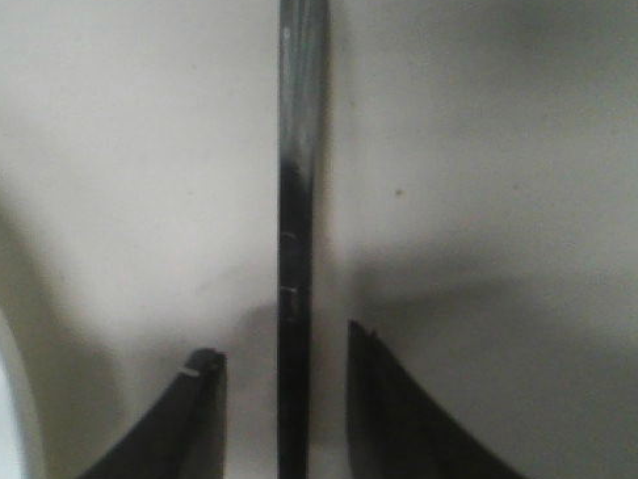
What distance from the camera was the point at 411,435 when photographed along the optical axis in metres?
0.084

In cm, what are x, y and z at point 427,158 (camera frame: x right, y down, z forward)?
(2.2, -1.7, 13.3)

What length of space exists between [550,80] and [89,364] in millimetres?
112

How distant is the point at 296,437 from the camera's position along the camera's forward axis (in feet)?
0.445

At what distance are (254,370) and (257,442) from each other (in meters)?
0.015

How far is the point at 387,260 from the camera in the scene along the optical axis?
135 mm

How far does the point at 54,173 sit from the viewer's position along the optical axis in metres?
0.140

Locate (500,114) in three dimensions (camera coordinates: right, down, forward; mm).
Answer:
(36, -25, 132)

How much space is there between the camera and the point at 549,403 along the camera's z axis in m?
0.131

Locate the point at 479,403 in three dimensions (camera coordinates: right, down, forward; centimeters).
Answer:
(3.2, 3.3, 13.3)

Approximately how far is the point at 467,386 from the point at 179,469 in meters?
0.073

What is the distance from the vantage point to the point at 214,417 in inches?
3.97

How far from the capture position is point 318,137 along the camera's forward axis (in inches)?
5.33

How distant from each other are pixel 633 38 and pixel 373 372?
0.084 m

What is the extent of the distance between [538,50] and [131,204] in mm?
90

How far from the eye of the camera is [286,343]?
0.135 m

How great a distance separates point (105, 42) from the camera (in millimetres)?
139

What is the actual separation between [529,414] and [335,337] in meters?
0.040
